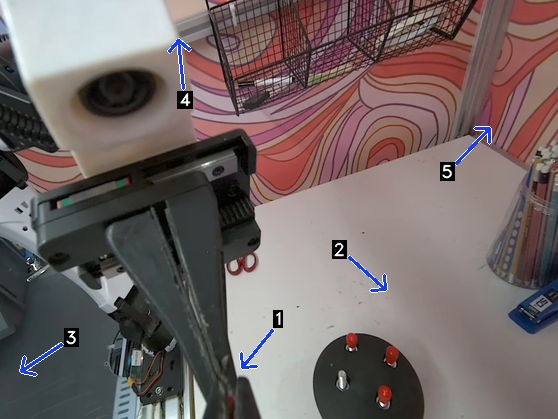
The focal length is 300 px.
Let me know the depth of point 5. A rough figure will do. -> 78 centimetres.
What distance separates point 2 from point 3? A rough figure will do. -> 69 centimetres.
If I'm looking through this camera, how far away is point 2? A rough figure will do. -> 53 centimetres.
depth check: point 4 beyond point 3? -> No.
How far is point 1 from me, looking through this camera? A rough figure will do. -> 46 centimetres.
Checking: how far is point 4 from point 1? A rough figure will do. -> 48 centimetres.
